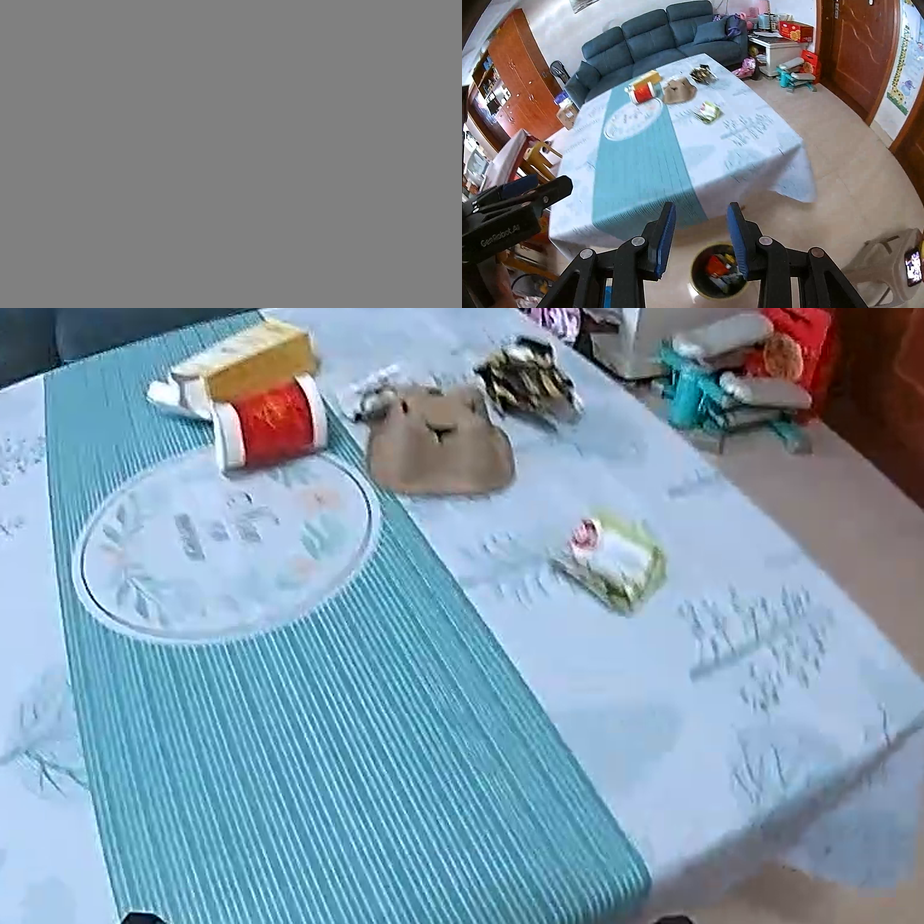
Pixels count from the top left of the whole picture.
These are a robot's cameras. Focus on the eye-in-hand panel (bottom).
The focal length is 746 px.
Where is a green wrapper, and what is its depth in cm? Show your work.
Location: (615, 559)
Endpoints: (574, 529), (655, 590)
Size in pixels = √((655 − 574)² + (590 − 529)²) = 101 px
Real size ≈ 6.3 cm
Depth = focal length × real size ÷ size in pixels = 746 × 6.3 ÷ 101 = 46.5 cm
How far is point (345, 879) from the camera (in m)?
0.33
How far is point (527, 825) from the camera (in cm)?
34.2
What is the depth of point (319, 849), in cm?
33.4
